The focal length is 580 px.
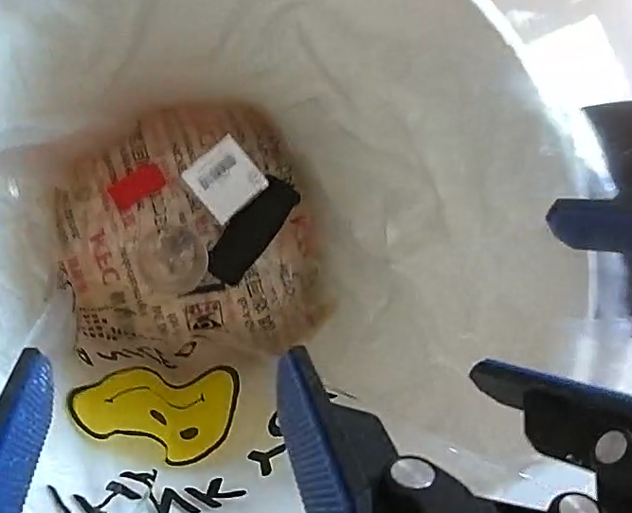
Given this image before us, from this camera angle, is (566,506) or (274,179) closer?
(566,506)

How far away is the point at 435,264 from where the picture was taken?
11.09 inches

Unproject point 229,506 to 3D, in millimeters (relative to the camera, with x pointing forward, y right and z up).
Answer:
(237, -33, -110)

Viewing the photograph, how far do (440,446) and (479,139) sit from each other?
124mm

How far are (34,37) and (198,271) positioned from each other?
0.270 m

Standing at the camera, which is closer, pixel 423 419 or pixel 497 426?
pixel 497 426

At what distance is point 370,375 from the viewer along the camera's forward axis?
1.002 feet

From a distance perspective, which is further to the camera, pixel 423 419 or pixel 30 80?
pixel 423 419

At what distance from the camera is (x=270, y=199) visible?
0.430 metres

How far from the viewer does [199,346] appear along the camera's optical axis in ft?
1.261

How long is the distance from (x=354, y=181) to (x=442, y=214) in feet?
0.291

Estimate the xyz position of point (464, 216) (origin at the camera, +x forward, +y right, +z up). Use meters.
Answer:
(0.252, 0.067, 0.017)

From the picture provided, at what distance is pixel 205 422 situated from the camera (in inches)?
12.03

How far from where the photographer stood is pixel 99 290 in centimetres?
41.3

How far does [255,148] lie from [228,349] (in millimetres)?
160

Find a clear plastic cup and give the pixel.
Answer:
(175, 255)

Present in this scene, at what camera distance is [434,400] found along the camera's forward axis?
25.1 cm

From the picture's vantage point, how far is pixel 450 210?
0.262 m
